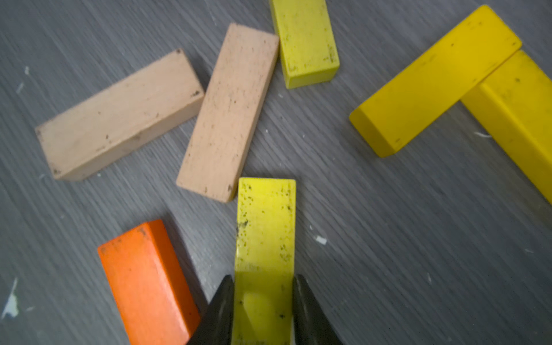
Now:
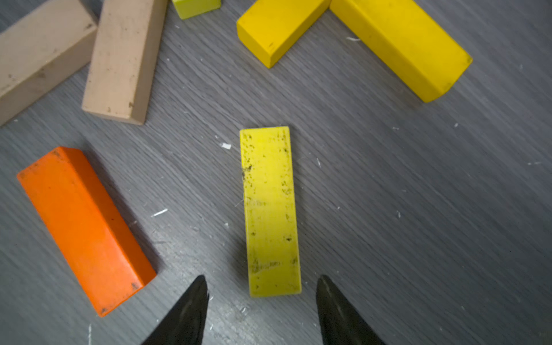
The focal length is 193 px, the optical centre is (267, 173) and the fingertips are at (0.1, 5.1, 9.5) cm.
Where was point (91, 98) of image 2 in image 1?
[187, 174]
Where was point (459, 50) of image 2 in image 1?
out of view
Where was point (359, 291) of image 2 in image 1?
out of view
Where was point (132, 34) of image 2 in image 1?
[241, 108]
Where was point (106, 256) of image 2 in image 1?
out of view
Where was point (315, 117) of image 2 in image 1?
[429, 221]
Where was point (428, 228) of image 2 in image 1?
out of view
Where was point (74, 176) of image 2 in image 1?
[157, 261]
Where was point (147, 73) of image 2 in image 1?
[247, 148]
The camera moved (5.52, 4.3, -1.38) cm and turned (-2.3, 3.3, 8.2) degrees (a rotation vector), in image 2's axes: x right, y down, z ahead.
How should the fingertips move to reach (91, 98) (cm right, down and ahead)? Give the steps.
In image 1: (187, 174)
Lens distortion: small
With the camera's turn undone = (187, 174) rotated by (2.3, -3.3, -8.2) degrees = (174, 179)
Shift in x = 174 - 91 = 83 px
Pixels from centre = 174 - 267 = -93 px
Depth = (focal length × move right - pixels from centre × move ahead) / shift = (193 × 5.52 - (-93) × (-1.38)) / 83 = (1065.36 - 128.34) / 83 = 937.02 / 83 = 11.3 cm
Right of the camera ≈ -10.3 cm
Down from the camera ≈ -4.1 cm
From the fingertips = (right, down, depth) - fingertips = (-10.3, -4.1, 11.3) - (0.1, 5.1, 9.5) = (-10.4, -9.2, 1.8) cm
Is that point where the fingertips would close? no
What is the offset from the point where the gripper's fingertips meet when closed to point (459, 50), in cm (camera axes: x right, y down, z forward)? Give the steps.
In image 1: out of view, so can't triangulate
Depth ≈ 11.7 cm
Right of the camera ≈ 11.7 cm
Down from the camera ≈ -7.0 cm
From the fingertips = (right, down, depth) - fingertips = (11.7, -7.0, 11.7) - (0.1, 5.1, 9.5) = (11.6, -12.1, 2.2) cm
Is that point where the fingertips would close? no
